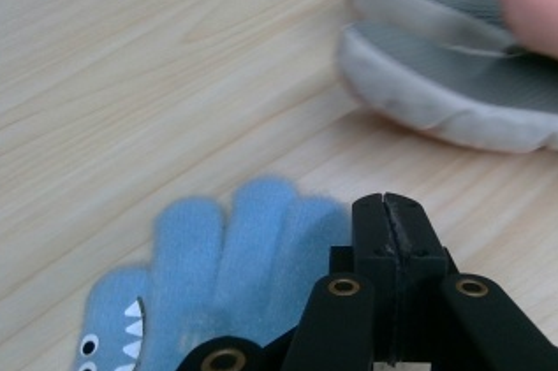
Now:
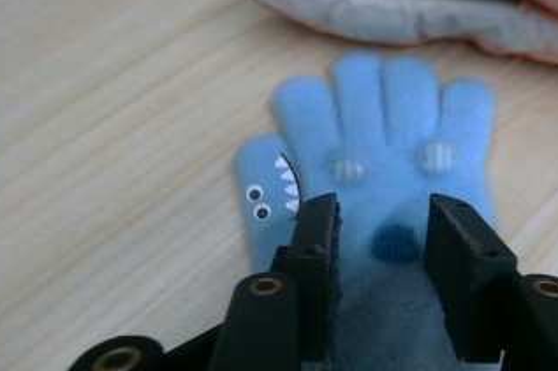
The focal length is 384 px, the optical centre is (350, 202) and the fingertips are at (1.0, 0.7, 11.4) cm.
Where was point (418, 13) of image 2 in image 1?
[551, 131]
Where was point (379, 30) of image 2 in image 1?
[499, 142]
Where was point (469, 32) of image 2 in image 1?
out of view
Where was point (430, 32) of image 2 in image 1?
[554, 146]
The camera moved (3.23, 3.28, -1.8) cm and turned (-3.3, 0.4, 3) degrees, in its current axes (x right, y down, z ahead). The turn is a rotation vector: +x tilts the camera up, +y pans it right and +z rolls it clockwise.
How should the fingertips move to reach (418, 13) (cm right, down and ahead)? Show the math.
Same point in image 1: (551, 131)
Lens distortion: small
Corrected for the turn = (551, 131) rotated by (3.3, -0.4, -3) degrees = (546, 98)
Disparity in x = 546 - 418 = 128 px
Pixels from centre = 546 - 350 = 196 px
Depth = (focal length * move right - pixels from centre * move ahead) / disparity = (384 * 3.23 - 196 * (-1.8)) / 128 = (1240.32 - (-352.8)) / 128 = 1593.12 / 128 = 12.4 cm
Right of the camera = (x - centre x) * depth / focal length = (418 - 350) * 12.4 / 384 = 2.2 cm
Down from the camera = (y - centre y) * depth / focal length = (13 - 202) * 12.4 / 384 = -6.1 cm
Offset = (right, down, depth) - fingertips = (2.2, -6.1, 12.4) - (1.0, 0.7, 11.4) = (1.2, -6.8, 1.0) cm
Would closing now pinch that exact spot? no
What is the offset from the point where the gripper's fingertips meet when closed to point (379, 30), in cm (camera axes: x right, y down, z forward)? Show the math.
Same point in image 1: (499, 142)
Lens distortion: small
Corrected for the turn = (499, 142) rotated by (3.3, -0.4, -3) degrees = (494, 112)
Disparity in x = 494 - 379 = 115 px
Pixels from centre = 494 - 350 = 144 px
Depth = (focal length * move right - pixels from centre * move ahead) / disparity = (384 * 3.23 - 144 * (-1.8)) / 115 = (1240.32 - (-259.2)) / 115 = 1499.52 / 115 = 13.0 cm
Right of the camera = (x - centre x) * depth / focal length = (379 - 350) * 13.0 / 384 = 1.0 cm
Down from the camera = (y - centre y) * depth / focal length = (30 - 202) * 13.0 / 384 = -5.8 cm
Offset = (right, down, depth) - fingertips = (1.0, -5.8, 13.0) - (1.0, 0.7, 11.4) = (0.0, -6.5, 1.6) cm
Would closing now pinch that exact spot? no
